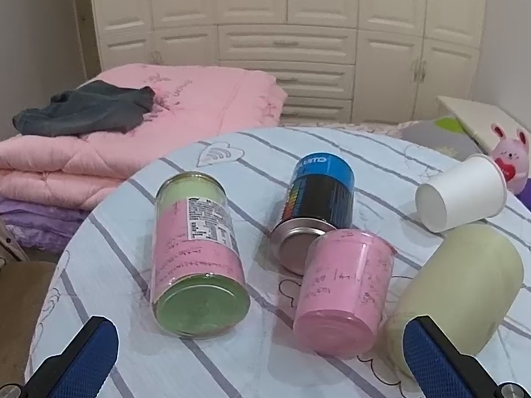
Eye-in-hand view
Question: To centre the pink cup seen at [348, 264] in view, should the wrist camera pan left or right?
Answer: Right.

Question: If you swept your eyes down from the top edge of the picture, which of the white paper cup seen at [467, 193] or the pale green roll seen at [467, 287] would you come to first?
Answer: The white paper cup.

Question: In a horizontally flipped copy of this image, which side of the pink cup seen at [348, 264] would the pale green roll be on, left or right?
Answer: Left.

Question: After mirroring the image top-to-bottom, which would appear higher, the pale green roll or the white paper cup seen at [467, 193]?
Answer: The pale green roll.

Question: Which direction of camera yaw, left or right, would bring the pale green roll closer to the middle of the image?
Answer: Right.

Question: If every pixel's x were replaced by width minus x, which side would the white paper cup seen at [467, 193] land on, left or right?
Answer: Left.

